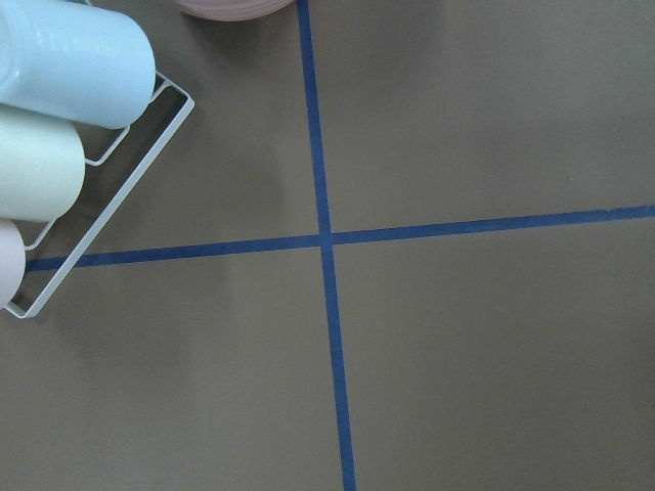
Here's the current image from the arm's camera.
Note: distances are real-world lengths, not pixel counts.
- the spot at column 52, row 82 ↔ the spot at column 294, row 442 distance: 30.0cm
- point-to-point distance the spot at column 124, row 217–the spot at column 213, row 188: 7.7cm
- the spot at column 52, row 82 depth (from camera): 26.0cm
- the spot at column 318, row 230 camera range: 39.1cm
